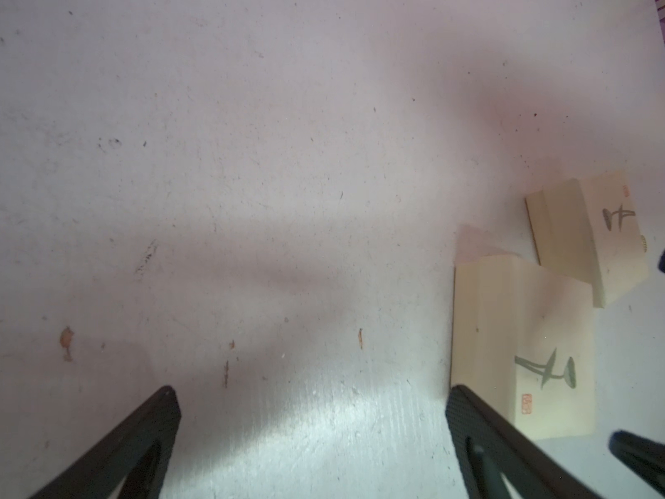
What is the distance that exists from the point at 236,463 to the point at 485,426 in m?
0.096

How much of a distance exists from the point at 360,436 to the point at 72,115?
0.181m

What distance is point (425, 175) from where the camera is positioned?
0.183 m

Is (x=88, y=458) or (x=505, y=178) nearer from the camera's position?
(x=88, y=458)

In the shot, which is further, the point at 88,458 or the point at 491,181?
the point at 491,181

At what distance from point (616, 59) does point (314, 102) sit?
1.531 feet

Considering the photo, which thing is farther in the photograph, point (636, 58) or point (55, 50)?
point (636, 58)

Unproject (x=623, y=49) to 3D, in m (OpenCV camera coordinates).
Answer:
(0.388, -0.251, 0.401)

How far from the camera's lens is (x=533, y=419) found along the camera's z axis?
0.152m

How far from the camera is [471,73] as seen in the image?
0.223 m

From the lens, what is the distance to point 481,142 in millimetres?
219

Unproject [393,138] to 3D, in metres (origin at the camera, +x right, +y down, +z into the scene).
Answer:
(0.037, -0.064, 0.173)

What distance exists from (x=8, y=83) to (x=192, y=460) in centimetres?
14.5

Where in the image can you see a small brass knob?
(644, 245)

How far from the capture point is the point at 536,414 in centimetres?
15.4

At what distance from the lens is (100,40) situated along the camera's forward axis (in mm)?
103

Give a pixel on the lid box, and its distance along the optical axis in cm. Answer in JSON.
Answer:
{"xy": [525, 346], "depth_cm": 15.5}

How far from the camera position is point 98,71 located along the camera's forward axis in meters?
0.101

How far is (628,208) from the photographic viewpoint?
0.816 feet
